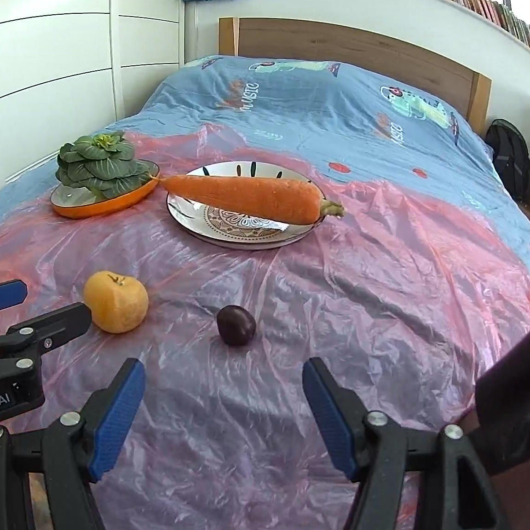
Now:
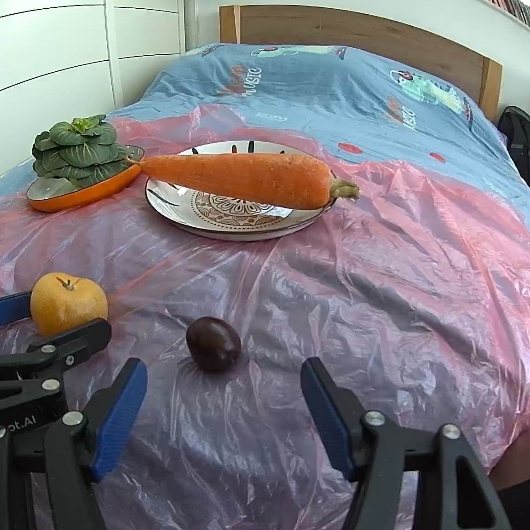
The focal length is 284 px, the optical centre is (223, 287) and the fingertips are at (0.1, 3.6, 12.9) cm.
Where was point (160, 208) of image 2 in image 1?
[181, 220]
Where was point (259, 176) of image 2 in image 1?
[264, 197]
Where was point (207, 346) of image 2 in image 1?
[233, 324]
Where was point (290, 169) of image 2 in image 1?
[289, 192]
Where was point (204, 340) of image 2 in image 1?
[231, 319]
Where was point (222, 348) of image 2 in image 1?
[243, 326]
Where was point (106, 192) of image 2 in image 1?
[127, 203]
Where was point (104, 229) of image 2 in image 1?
[134, 236]
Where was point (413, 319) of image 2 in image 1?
[382, 310]
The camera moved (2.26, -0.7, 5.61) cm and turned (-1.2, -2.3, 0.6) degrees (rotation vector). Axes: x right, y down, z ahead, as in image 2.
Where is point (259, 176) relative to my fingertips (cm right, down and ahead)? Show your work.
Same point in image 1: (264, 197)
Lens distortion: small
Without the rotation = (264, 197) rotated by (1.2, 2.3, -0.6) degrees = (275, 189)
Shift in x = 275 - 259 = 16 px
Pixels from centre = 275 - 223 = 52 px
Depth = (focal length · move right - pixels from centre · move ahead) / shift = (284 · 2.26 - 52 · 5.61) / 16 = (641.84 - 291.72) / 16 = 350.12 / 16 = 21.9 cm
Right of the camera ≈ 2.9 cm
Down from the camera ≈ -9.1 cm
From the fingertips = (right, down, depth) - fingertips = (2.9, -9.1, 21.9) - (0.1, 3.6, 12.9) = (2.8, -12.7, 9.0) cm
Between the fingers? no
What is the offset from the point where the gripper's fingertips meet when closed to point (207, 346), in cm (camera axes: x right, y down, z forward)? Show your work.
Same point in image 1: (233, 324)
Lens distortion: small
Without the rotation = (233, 324) rotated by (1.2, 2.3, -0.6) degrees = (245, 318)
Shift in x = 245 - 207 = 38 px
Pixels from centre = 245 - 223 = 22 px
Depth = (focal length · move right - pixels from centre · move ahead) / shift = (284 · 2.26 - 22 · 5.61) / 38 = (641.84 - 123.42) / 38 = 518.42 / 38 = 13.6 cm
Right of the camera = (x - centre x) · depth / focal length = (207 - 223) · 13.6 / 284 = -0.8 cm
Down from the camera = (y - centre y) · depth / focal length = (346 - 287) · 13.6 / 284 = 2.8 cm
From the fingertips = (right, down, depth) - fingertips = (-0.8, 2.8, 13.6) - (0.1, 3.6, 12.9) = (-0.9, -0.8, 0.7) cm
Between the fingers? maybe
